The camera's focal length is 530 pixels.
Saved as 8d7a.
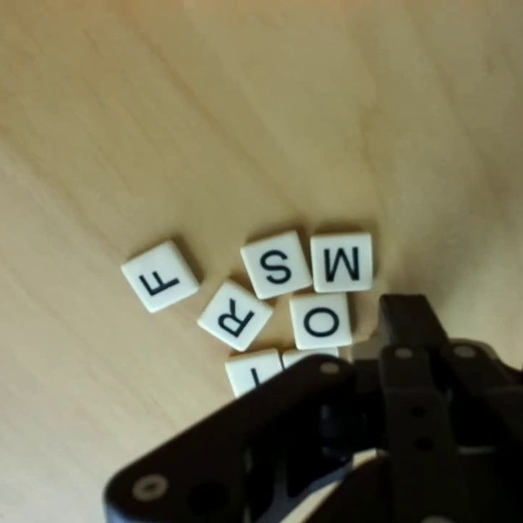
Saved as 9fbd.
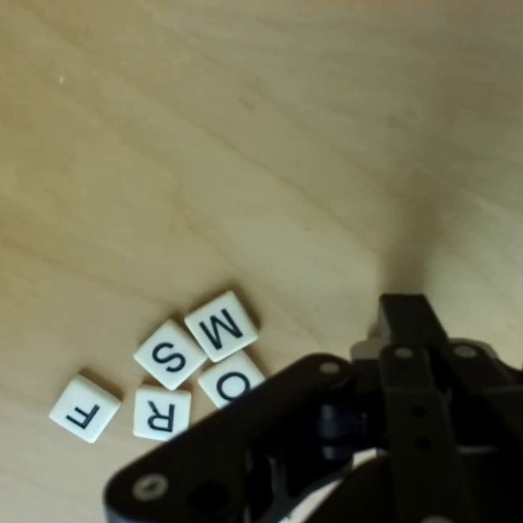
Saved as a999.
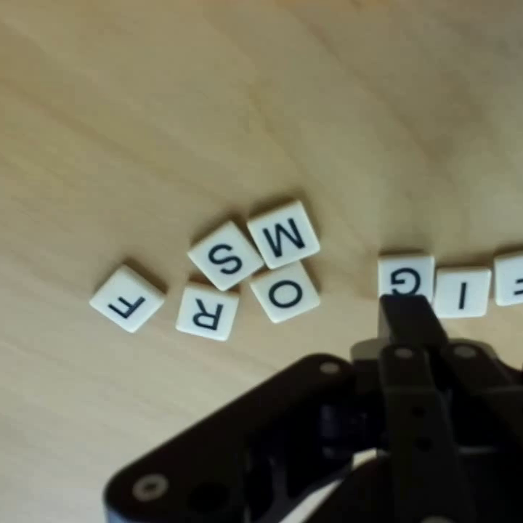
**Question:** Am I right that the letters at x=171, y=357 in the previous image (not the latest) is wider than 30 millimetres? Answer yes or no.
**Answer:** No.

